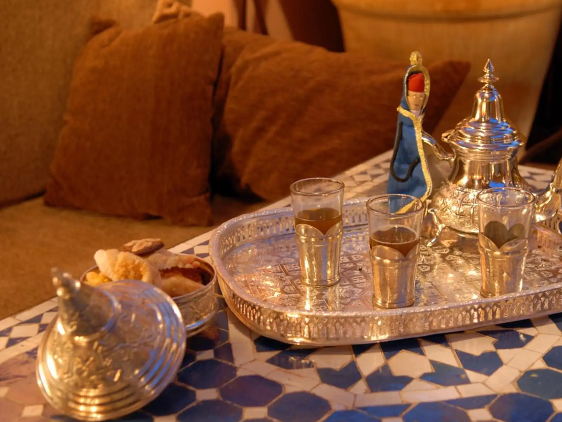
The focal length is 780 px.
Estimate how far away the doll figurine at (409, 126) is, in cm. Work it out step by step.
Opposite edges: (418, 52), (400, 194)
Real size: about 21.5 cm
Size in pixels = sqrt((418 - 400)^2 + (194 - 52)^2) = 143 px
Depth = focal length * real size / size in pixels = 780 * 21.5 / 143 = 117.3 cm
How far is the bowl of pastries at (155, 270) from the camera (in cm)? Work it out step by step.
Opposite edges: (96, 250), (216, 313)
Real size: about 14.9 cm
Size in pixels = sqrt((216 - 96)^2 + (313 - 250)^2) = 136 px
Depth = focal length * real size / size in pixels = 780 * 14.9 / 136 = 85.5 cm
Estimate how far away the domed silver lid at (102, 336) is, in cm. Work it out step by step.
Opposite edges: (110, 282), (110, 420)
Real size: about 12.7 cm
Size in pixels = 420 - 282 = 138 px
Depth = focal length * real size / size in pixels = 780 * 12.7 / 138 = 71.8 cm
